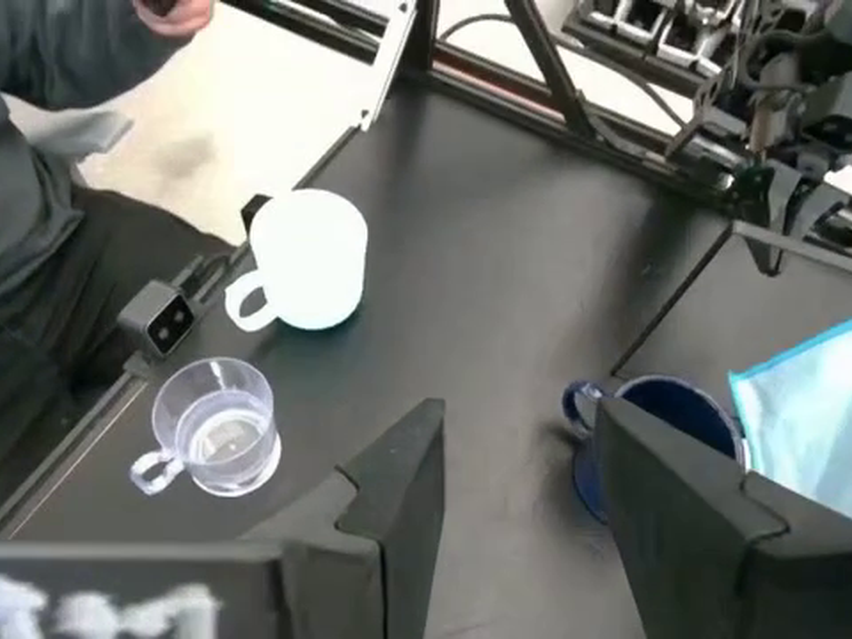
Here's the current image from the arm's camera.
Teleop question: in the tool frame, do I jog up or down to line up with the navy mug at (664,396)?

down

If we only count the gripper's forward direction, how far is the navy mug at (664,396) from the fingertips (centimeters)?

29.1 centimeters

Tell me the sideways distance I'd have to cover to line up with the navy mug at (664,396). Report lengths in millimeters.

right: 141 millimeters

